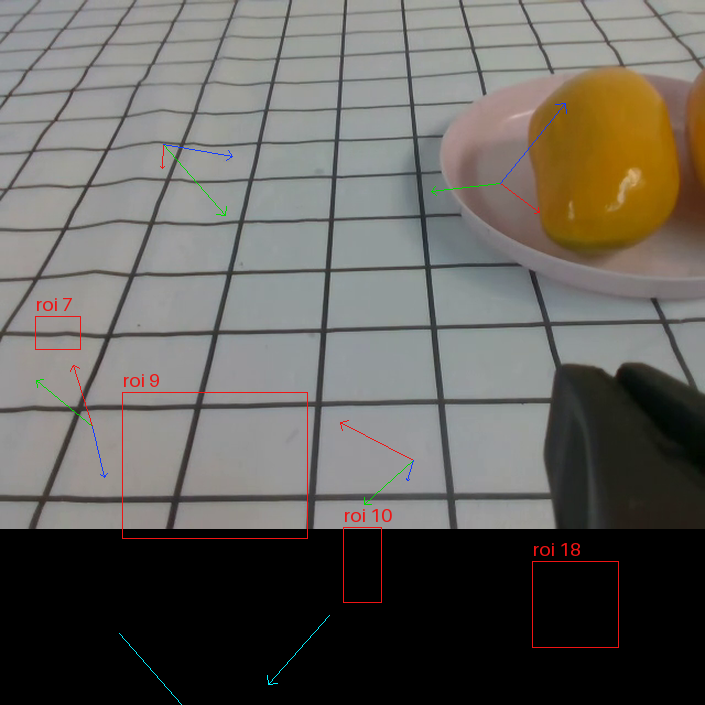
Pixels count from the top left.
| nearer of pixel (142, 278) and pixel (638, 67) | pixel (142, 278) |
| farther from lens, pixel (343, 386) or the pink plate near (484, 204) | the pink plate near (484, 204) |
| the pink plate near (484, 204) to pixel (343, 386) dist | 5.4 inches |
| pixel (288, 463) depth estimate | 9.8 inches |
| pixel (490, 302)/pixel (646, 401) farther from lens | pixel (490, 302) |
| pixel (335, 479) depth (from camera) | 9.6 inches |
